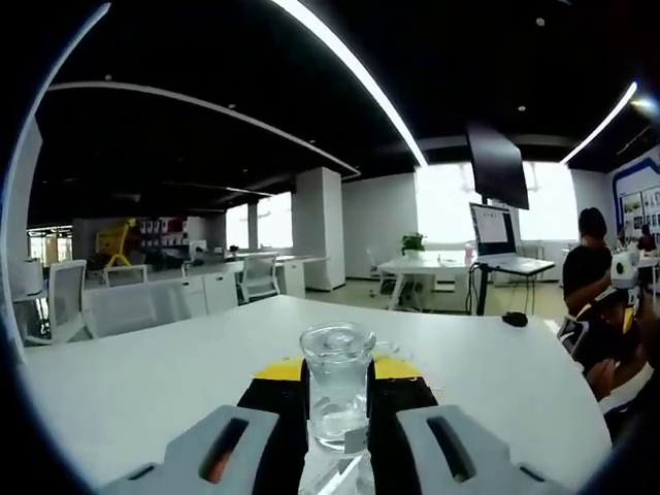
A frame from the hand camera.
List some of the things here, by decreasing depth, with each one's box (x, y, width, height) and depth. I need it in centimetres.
1. green potted plant: [402, 232, 23, 27], 275.8 cm
2. white office chair: [239, 256, 41, 46], 253.1 cm
3. white desk: [377, 251, 94, 59], 222.5 cm
4. silver laptop: [470, 203, 84, 71], 78.4 cm
5. black monitor: [467, 123, 62, 86], 68.0 cm

